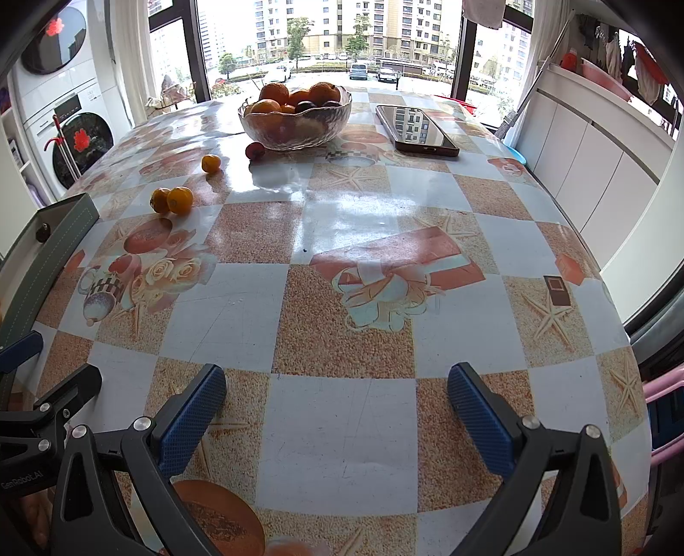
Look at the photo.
> Estimate how far from the lens point (438, 508) is.
approximately 7.2 centimetres
> Less than 30 centimetres from the camera: is that where the patterned glossy cloth located at (343, 239) is?
yes
> Next: depth of the phone located at (414, 130) minus depth of point (452, 260).
approximately 11.9 centimetres
